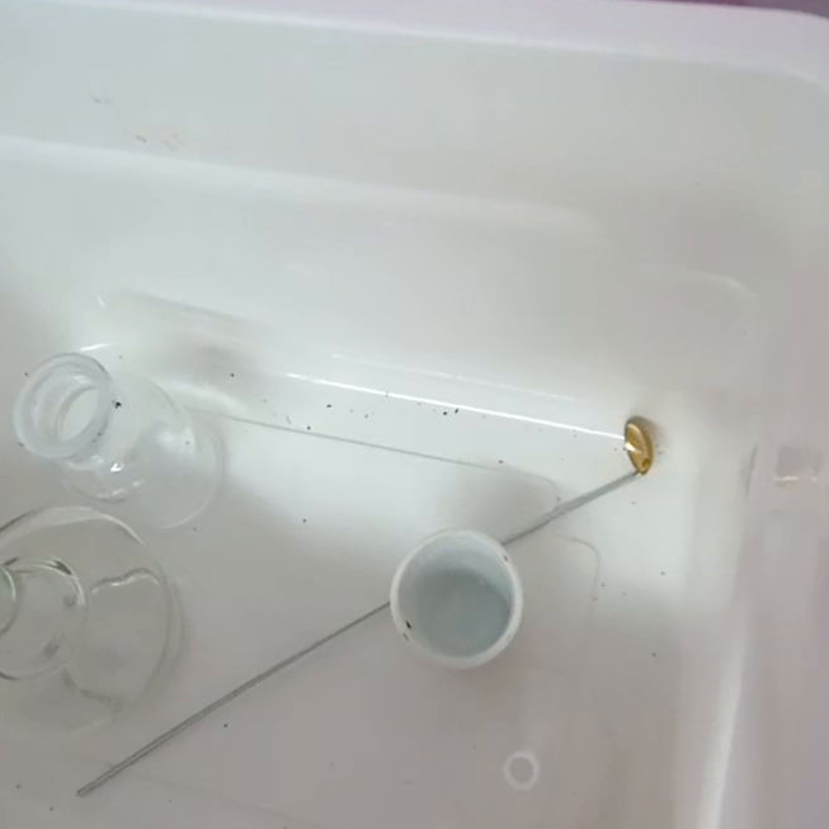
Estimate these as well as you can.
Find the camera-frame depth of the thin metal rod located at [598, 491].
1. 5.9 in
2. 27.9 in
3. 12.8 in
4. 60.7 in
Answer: 3.
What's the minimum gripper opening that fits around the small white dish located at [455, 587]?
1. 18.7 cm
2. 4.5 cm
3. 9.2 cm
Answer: 2.
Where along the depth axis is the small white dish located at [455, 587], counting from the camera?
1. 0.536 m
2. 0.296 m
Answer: 2.
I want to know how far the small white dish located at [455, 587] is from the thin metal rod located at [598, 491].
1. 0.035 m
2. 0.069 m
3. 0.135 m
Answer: 2.
